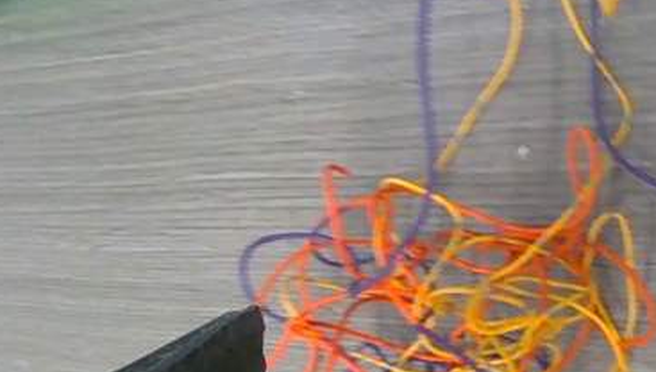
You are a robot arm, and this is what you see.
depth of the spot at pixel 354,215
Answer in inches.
11.3 in
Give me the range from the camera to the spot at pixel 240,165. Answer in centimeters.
31.7 cm
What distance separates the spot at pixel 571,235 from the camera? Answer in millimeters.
230 mm
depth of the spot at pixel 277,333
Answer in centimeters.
30.5 cm
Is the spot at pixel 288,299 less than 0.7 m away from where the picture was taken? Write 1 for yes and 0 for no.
1
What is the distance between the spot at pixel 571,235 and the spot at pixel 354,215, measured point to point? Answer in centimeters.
8.5 cm
